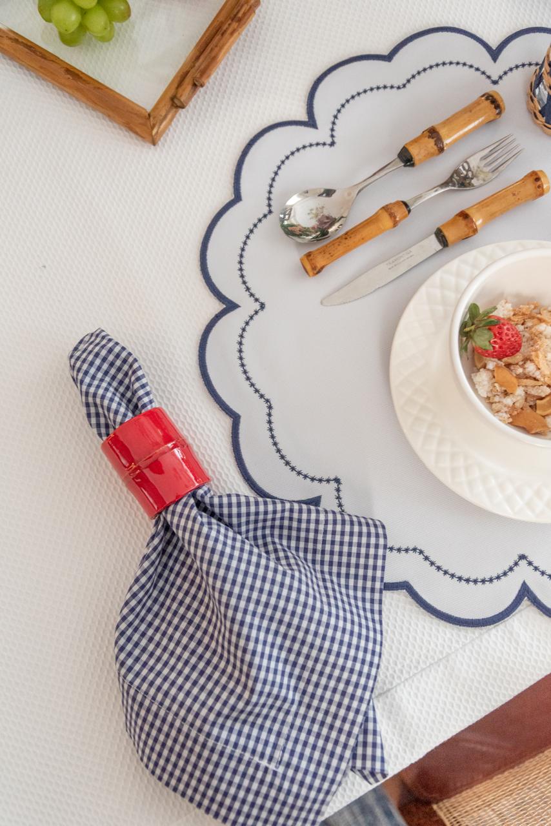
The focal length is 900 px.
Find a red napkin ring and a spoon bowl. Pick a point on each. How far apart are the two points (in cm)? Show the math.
Red napkin ring: at (153, 460), depth ≈ 64.7 cm
Spoon bowl: at (315, 213), depth ≈ 72.8 cm
Difference in the image plane ≈ 22.8 cm
Depth difference = 72.8 - 64.7 = 8.1 cm
Distance = sqrt(difference in the image plane^2 + depth difference^2) = sqrt(22.8^2 + 8.1^2) = 24.2 cm
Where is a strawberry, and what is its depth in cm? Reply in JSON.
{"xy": [489, 333], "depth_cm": 64.2}
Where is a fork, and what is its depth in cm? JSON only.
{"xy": [401, 209], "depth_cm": 71.6}
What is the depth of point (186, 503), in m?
0.651
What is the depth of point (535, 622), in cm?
70.3
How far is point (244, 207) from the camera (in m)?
0.740
